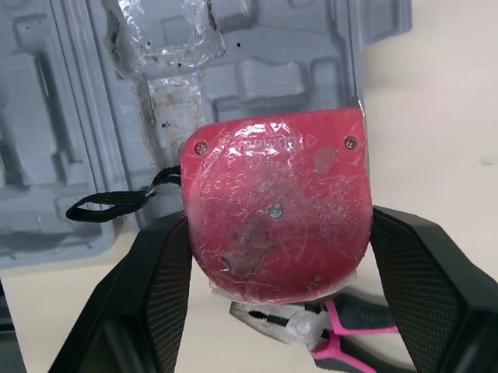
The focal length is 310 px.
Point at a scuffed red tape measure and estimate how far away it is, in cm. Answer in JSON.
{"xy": [277, 200], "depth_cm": 9.0}
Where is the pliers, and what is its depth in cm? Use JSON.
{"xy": [320, 325], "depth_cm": 16.8}
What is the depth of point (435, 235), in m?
0.073
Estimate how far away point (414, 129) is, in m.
0.158
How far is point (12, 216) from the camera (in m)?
0.166
